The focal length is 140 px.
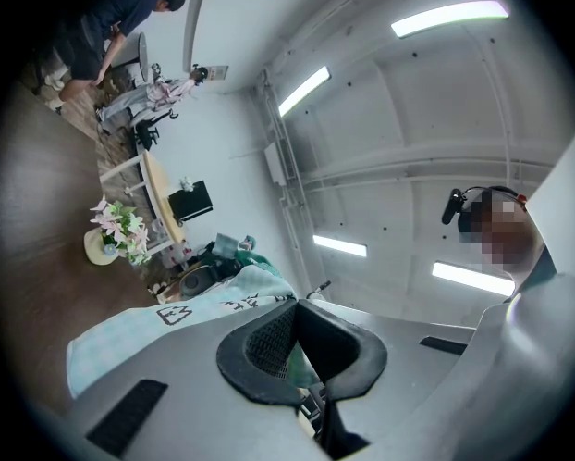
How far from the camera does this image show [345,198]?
9.585 ft

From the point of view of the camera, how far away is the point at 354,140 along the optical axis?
2.065 m

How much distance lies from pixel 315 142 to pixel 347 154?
0.815 m

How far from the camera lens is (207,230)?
3000mm

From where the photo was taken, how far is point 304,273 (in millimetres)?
3960

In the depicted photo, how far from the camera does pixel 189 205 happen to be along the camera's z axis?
1530 millimetres

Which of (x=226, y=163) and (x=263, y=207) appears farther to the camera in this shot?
(x=263, y=207)

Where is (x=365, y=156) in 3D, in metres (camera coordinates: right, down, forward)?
(1.283, -1.229, 1.973)

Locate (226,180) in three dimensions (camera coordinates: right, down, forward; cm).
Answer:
(-144.1, -119.5, 309.4)

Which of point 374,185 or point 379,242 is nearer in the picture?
point 374,185

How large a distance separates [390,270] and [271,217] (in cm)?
324.8

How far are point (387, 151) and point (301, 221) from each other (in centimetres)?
282.2

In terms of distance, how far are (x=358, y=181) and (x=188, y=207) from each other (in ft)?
9.208

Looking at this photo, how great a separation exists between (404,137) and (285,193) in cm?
261.4

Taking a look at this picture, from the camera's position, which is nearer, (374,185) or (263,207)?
(374,185)

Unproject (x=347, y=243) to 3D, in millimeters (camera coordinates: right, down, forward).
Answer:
(1030, 232, 2290)

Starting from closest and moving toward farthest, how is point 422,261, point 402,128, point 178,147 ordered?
point 402,128 < point 422,261 < point 178,147

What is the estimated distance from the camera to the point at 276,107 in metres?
2.682

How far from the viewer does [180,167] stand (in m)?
2.516

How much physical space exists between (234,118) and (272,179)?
1880 millimetres

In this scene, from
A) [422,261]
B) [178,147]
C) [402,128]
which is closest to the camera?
[402,128]

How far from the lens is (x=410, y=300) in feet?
7.724

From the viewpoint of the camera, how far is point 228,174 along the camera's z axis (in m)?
3.090
